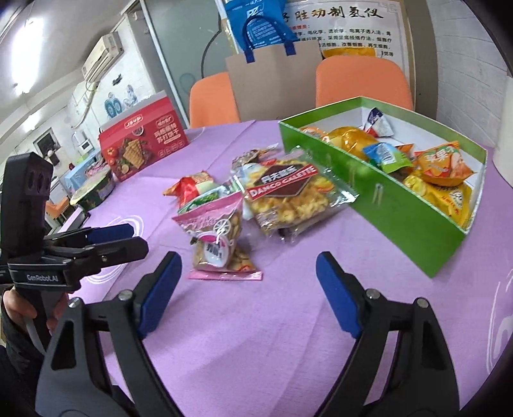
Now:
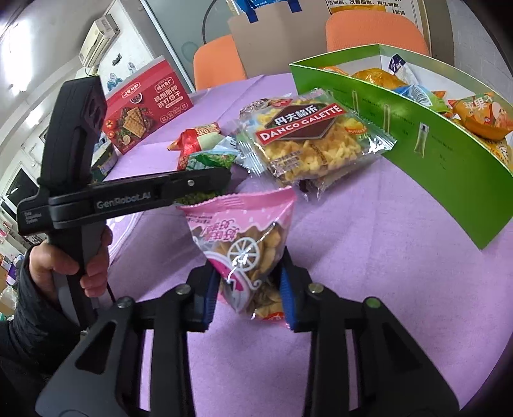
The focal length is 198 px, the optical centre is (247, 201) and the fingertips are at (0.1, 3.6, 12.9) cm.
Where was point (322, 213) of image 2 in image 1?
[295, 251]
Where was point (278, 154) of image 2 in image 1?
[263, 207]
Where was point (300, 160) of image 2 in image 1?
[279, 214]
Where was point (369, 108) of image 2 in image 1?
[339, 167]
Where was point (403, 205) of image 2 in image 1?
[360, 245]
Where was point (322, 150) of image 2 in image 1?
[296, 206]
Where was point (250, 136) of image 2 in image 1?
[241, 188]
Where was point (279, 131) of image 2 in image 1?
[264, 188]
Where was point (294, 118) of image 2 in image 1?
[277, 177]
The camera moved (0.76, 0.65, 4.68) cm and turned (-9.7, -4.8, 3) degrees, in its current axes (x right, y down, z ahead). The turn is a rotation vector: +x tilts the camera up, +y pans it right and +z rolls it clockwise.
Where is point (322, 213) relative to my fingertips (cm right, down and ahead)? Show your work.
Same point in image 1: (295, 251)
Lens distortion: small
Without the rotation = (295, 251) rotated by (9.7, 4.8, -3) degrees = (313, 214)
Disparity in x = 313 - 322 = -9 px, too small to triangulate
Depth by eye ≈ 14.3 cm
Right of the camera ≈ 5.7 cm
Down from the camera ≈ 0.9 cm
From the fingertips = (right, down, depth) - fingertips = (5.7, 0.9, 14.3) - (0.1, 3.6, 12.9) = (5.6, -2.7, 1.4) cm
Would the fingertips close on that exact spot? no
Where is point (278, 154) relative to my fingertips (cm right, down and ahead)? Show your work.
Same point in image 1: (263, 207)
Lens distortion: too large to triangulate
Depth by eye ≈ 13.4 cm
Right of the camera ≈ 2.2 cm
Down from the camera ≈ -3.3 cm
From the fingertips = (right, down, depth) - fingertips = (2.2, -3.3, 13.4) - (0.1, 3.6, 12.9) = (2.1, -6.9, 0.5) cm
Would the fingertips close on that exact spot? no
